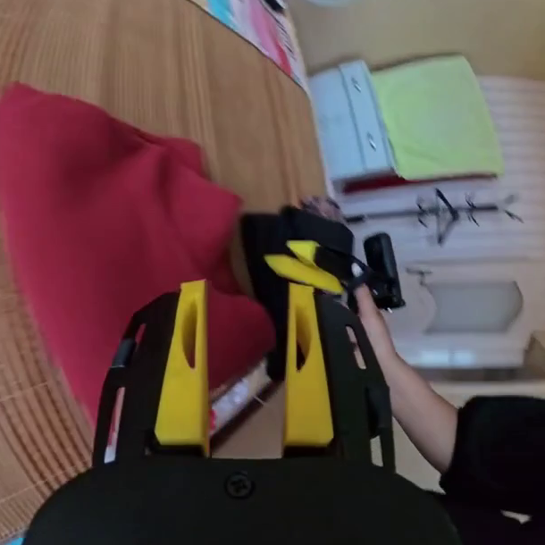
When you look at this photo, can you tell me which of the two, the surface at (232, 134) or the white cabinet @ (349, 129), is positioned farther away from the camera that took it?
the white cabinet @ (349, 129)
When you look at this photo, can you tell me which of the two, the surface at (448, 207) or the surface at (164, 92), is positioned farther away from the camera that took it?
the surface at (448, 207)
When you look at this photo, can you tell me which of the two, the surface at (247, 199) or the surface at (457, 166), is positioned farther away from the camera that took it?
the surface at (457, 166)
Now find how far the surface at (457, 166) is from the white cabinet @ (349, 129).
3.0 ft
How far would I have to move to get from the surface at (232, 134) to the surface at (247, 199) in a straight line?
0.5 ft
